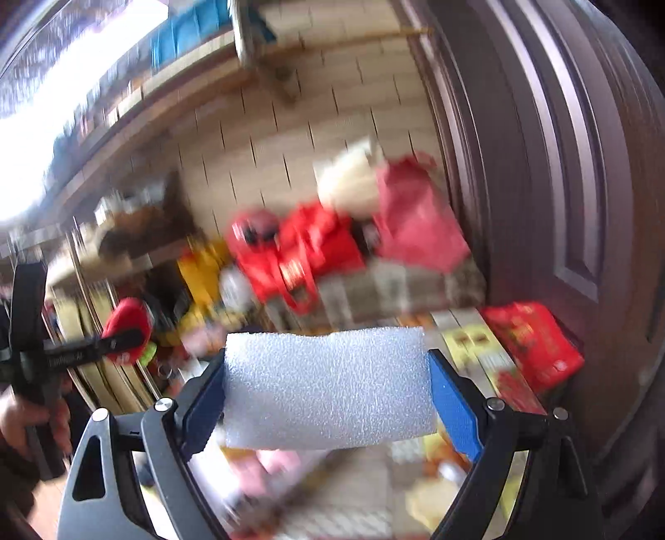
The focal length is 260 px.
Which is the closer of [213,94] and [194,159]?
[213,94]

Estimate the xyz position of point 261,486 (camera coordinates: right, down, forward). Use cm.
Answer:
(-10.4, 30.8, 28.4)

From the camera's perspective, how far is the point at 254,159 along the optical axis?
1.02m

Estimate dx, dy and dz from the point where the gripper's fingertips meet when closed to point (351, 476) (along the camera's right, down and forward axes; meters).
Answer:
(0.031, 0.265, 0.182)

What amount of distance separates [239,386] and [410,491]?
33.7 cm

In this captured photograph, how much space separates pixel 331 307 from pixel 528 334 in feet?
2.10

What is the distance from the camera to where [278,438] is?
93mm

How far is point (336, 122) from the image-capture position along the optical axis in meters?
0.93

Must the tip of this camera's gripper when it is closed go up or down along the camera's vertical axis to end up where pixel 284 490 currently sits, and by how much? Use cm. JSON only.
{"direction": "down", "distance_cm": 27.0}

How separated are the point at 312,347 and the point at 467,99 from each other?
0.80 metres

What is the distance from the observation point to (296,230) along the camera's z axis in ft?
2.63

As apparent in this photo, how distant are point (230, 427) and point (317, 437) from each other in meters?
0.04

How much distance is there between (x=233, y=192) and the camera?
107.7 centimetres

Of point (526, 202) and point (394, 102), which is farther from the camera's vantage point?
point (394, 102)

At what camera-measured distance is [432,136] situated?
89.2 cm

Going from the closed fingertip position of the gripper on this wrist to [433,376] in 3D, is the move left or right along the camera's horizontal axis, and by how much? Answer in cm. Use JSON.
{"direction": "right", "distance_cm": 4.4}

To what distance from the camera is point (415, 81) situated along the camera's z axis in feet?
2.66

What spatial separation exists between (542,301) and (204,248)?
131.3 cm

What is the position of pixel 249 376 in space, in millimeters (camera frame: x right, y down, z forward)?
(-35, 42, 103)

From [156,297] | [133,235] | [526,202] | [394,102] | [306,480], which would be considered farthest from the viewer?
[156,297]

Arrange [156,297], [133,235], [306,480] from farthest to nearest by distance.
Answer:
[156,297], [133,235], [306,480]

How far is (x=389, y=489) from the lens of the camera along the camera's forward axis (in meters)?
0.28

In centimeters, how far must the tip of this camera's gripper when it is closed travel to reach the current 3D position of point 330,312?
71.5

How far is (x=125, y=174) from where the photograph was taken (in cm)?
109.0

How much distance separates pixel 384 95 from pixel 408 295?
2.722 feet

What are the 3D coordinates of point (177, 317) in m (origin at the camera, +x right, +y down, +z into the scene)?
(-0.674, 0.160, 0.978)

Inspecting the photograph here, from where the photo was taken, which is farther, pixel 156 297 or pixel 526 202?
pixel 156 297
